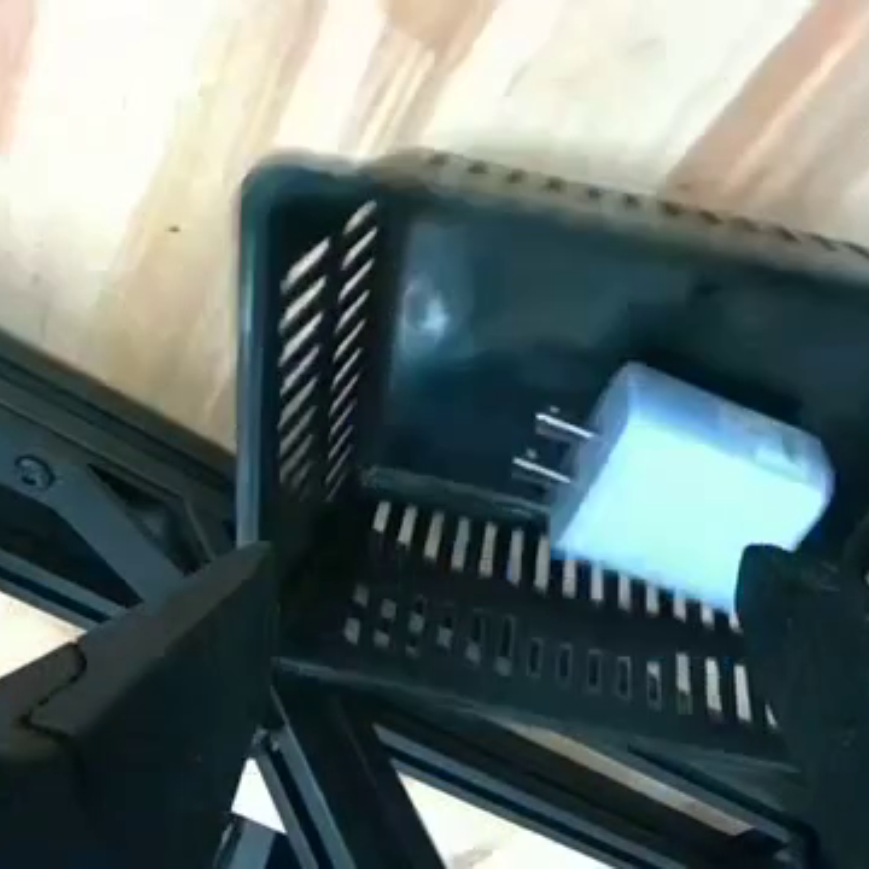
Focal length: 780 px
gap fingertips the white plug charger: 58 mm
